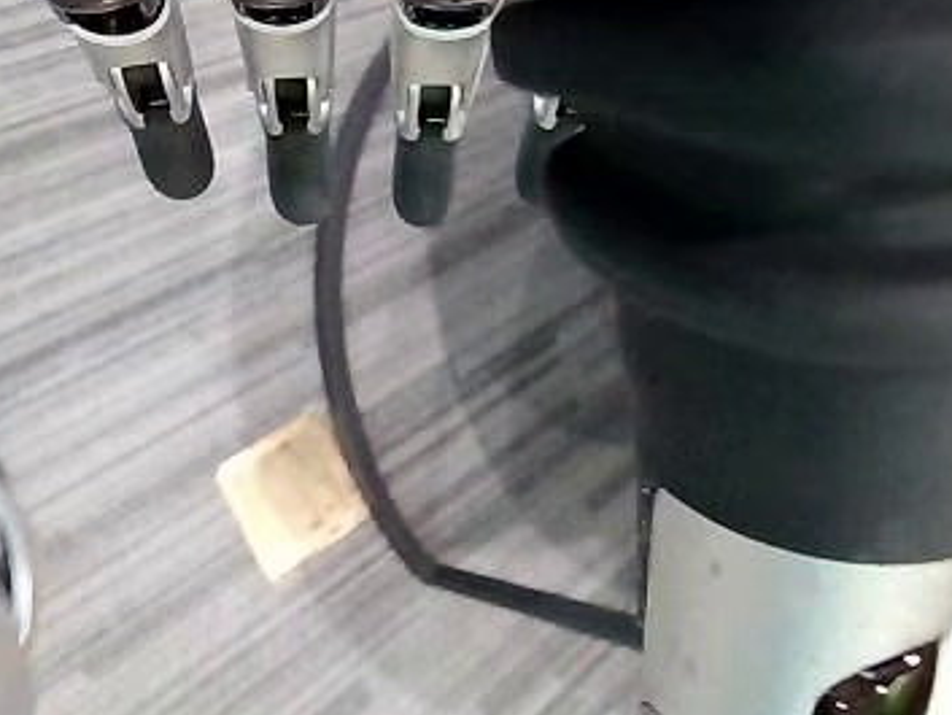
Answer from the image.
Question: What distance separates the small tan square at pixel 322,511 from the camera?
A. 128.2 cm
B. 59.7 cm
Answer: B.

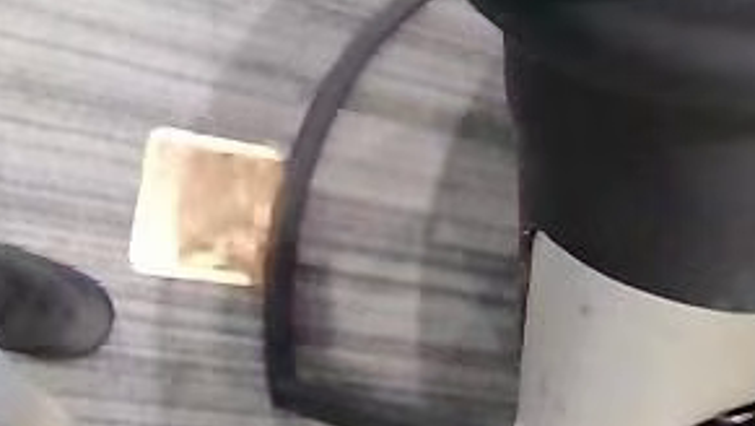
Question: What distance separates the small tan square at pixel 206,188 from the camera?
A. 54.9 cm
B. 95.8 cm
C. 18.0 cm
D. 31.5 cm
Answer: A.

